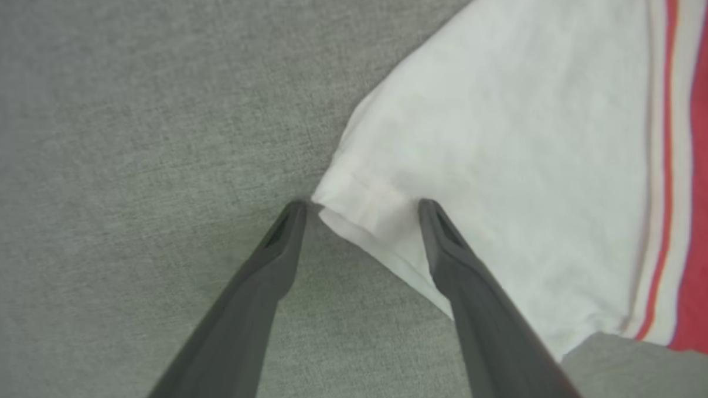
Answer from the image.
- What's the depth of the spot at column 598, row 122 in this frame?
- 9.5 cm
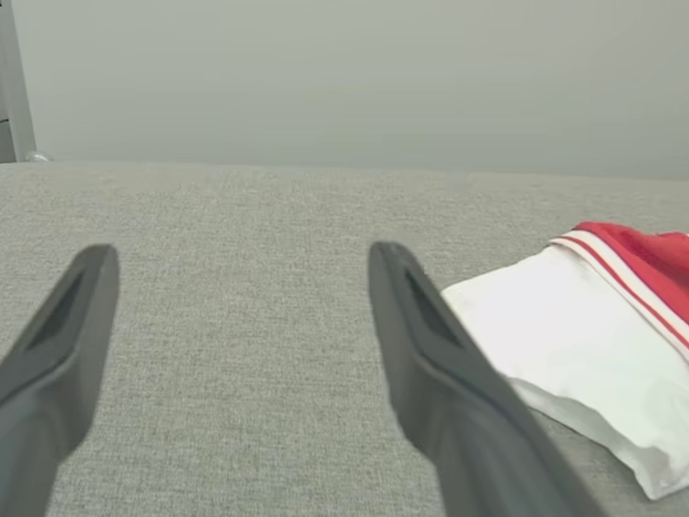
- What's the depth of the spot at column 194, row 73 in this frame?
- 67.6 cm
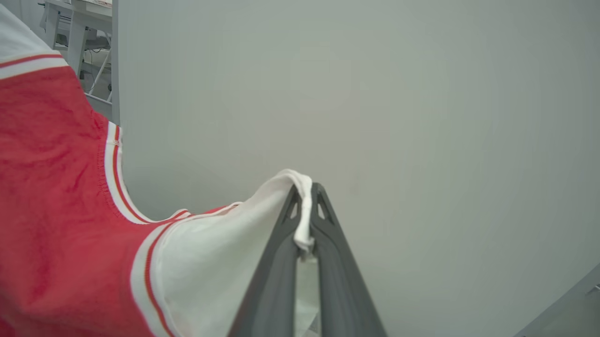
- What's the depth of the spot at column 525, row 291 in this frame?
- 42.5 cm
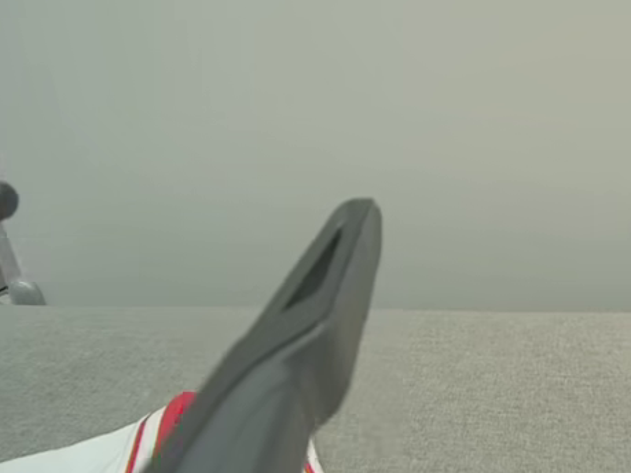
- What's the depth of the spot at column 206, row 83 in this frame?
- 72.2 cm
